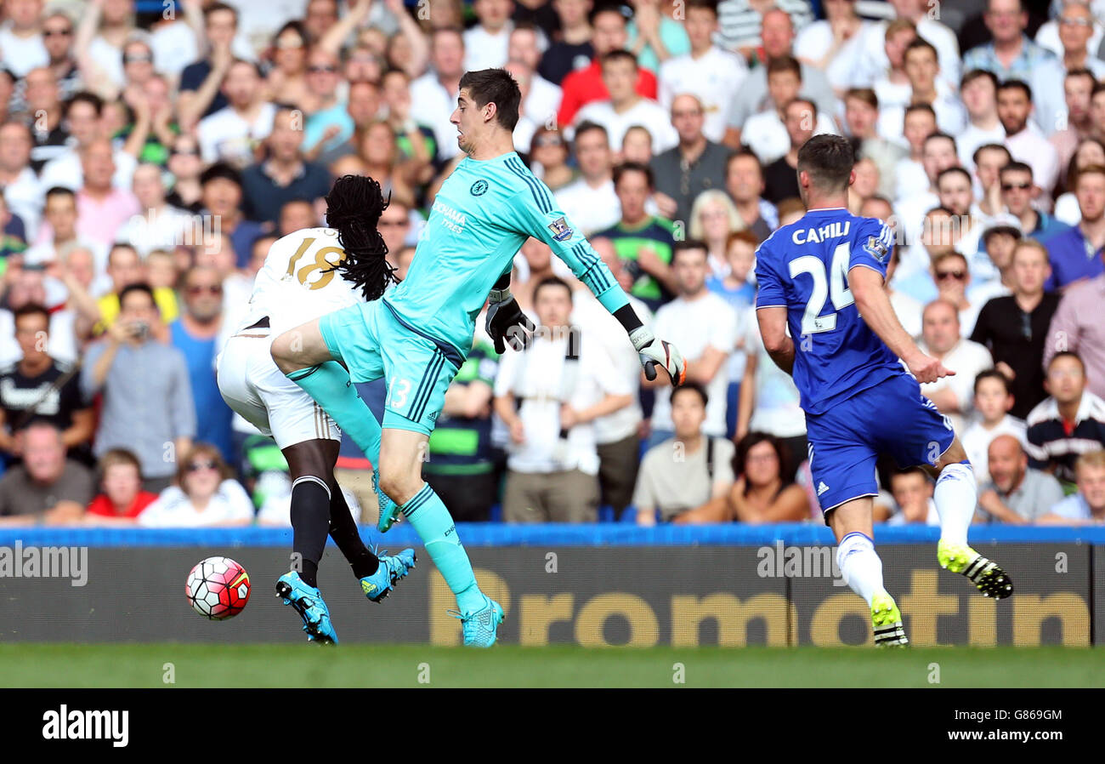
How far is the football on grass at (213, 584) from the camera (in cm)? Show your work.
Edges: (184, 588), (250, 588)
True size ≈ 29.0 cm
Apparent size = 250 - 184 = 66 px
Focal length ≈ 1540 px
Distance = focal length × true size / apparent size = 1540 × 29.0 / 66 = 676.7 cm
